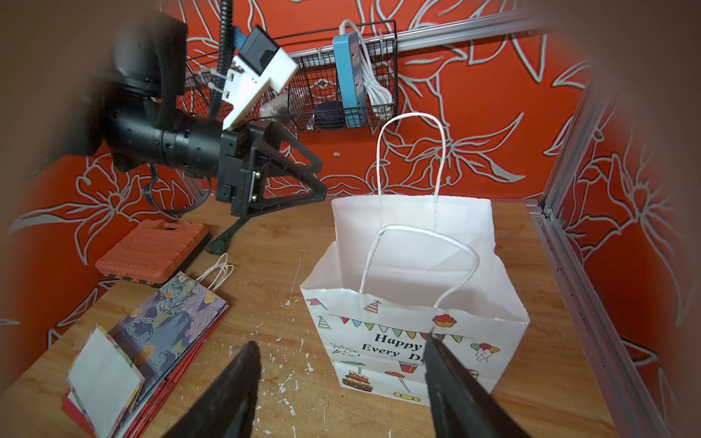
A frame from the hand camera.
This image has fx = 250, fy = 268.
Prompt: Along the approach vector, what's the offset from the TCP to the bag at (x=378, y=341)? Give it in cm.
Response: 12.6 centimetres

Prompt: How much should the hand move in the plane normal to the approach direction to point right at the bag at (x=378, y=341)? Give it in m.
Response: right: 0.038 metres and down: 0.157 metres

